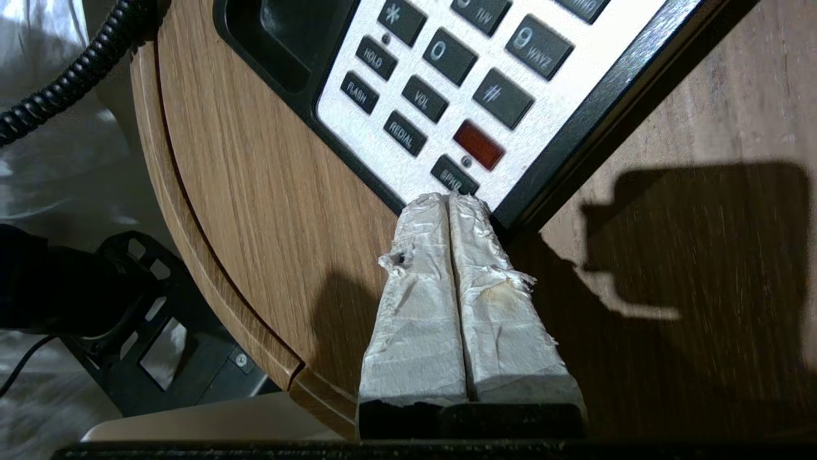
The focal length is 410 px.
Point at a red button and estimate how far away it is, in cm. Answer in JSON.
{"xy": [475, 141], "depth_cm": 12.0}
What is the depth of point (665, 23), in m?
0.090
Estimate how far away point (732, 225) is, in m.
0.118
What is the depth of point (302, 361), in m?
0.212
